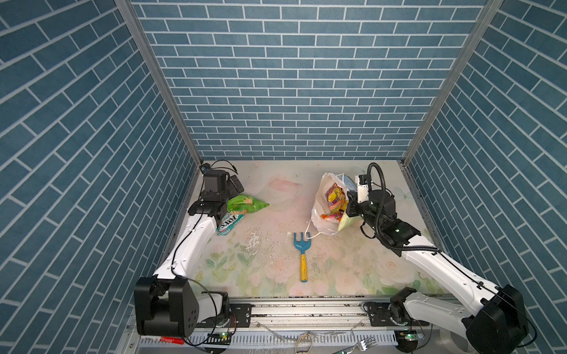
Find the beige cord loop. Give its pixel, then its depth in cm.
(308, 334), 70.5 cm
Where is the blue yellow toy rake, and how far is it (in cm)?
(303, 245), 90.3 cm
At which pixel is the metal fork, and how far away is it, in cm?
(366, 343), 69.2 cm
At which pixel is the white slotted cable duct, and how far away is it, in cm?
(266, 338), 71.4 cm
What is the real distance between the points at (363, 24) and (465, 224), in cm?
84.4
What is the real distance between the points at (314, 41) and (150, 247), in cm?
101.7
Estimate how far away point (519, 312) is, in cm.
41.1
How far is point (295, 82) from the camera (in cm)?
93.3
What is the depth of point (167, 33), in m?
0.800
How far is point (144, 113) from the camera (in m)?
0.834
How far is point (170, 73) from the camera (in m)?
0.906
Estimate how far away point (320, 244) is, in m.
0.924
